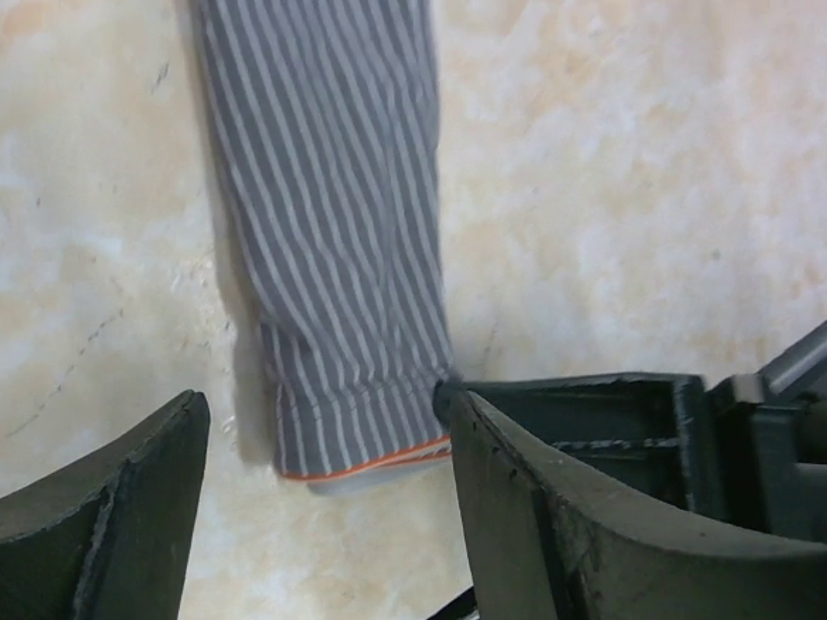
Q1. How far away does the striped cloth at (319, 53) sit from the point where this was shot?
A1. Maybe 21.9 centimetres.

Q2. How much left-right adjustment before the fingers are lined up with the striped cloth at (319, 53)?
A2. It's 0.3 centimetres left.

